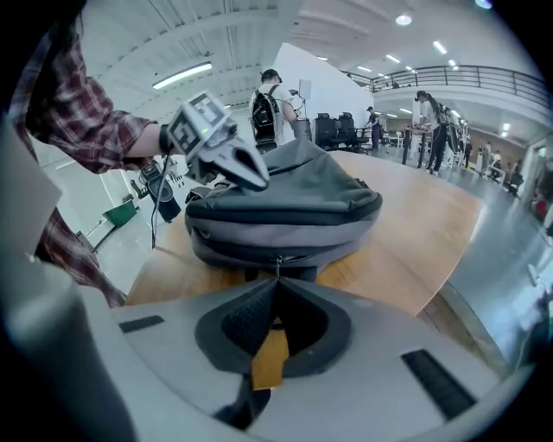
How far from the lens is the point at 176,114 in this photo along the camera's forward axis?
129 millimetres

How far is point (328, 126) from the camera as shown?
2.93 m

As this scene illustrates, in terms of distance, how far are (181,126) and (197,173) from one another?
8.8cm

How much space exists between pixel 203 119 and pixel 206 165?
0.07 m

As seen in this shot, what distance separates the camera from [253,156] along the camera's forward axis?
237 millimetres

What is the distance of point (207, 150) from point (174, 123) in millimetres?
68

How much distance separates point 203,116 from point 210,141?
0.121 feet

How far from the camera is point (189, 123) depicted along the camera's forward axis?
0.13 metres

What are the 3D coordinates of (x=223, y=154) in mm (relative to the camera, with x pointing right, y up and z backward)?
(-92, 100, -194)

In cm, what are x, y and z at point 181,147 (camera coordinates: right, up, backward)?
(-14.6, 10.3, -15.5)

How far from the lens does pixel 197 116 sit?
0.13 meters

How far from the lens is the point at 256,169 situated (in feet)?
0.78

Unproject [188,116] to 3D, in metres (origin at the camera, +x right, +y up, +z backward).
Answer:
(-0.120, 0.133, -0.127)

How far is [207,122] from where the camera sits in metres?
0.15

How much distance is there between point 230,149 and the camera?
0.673ft

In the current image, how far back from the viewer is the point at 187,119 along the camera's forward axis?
0.13m
